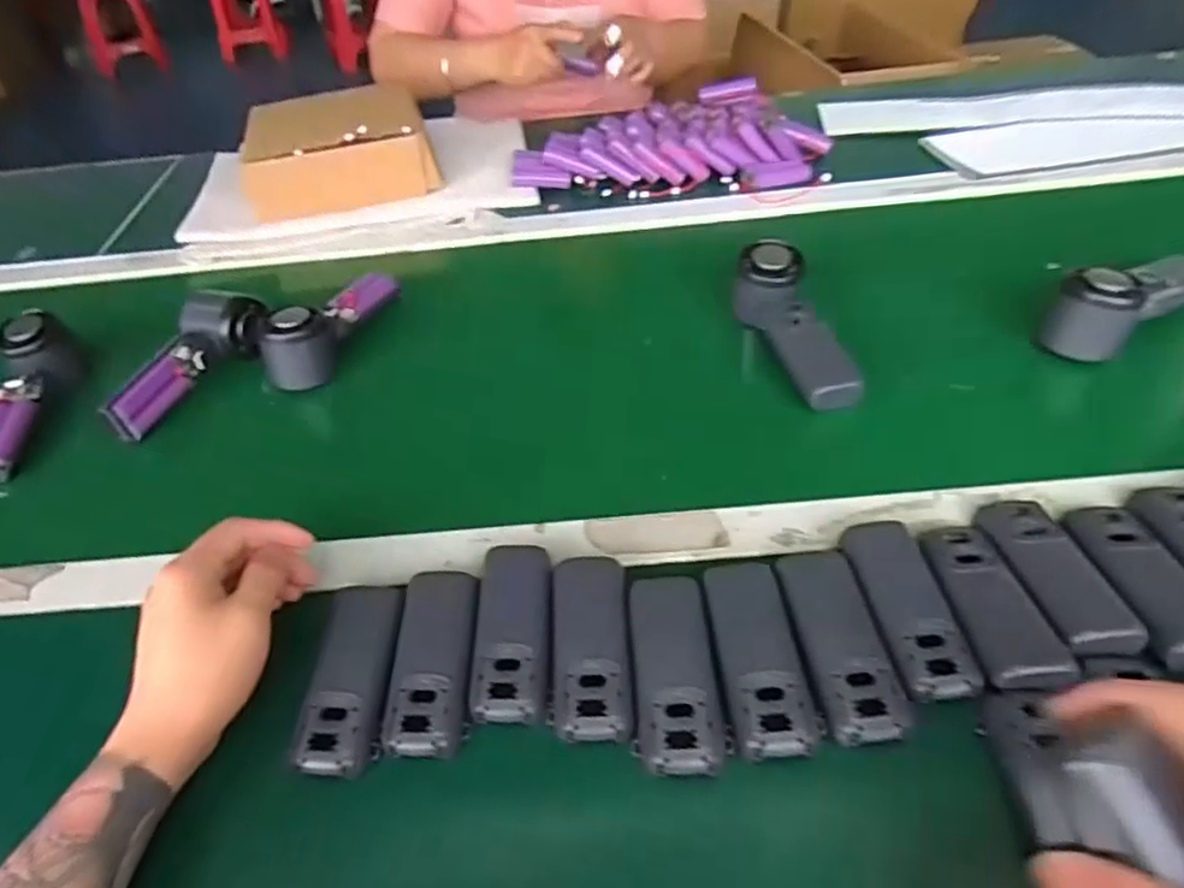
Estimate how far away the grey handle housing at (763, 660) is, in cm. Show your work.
Opposite edges: (736, 563), (784, 758)
Real span ≈ 10.7 cm
Span in the image = √((784 - 736)² + (758 - 563)²) = 201 px
Focal length ≈ 760 px
Distance from the camera = focal length × real span / span in the image = 760 × 10.7 / 201 = 40.5 cm
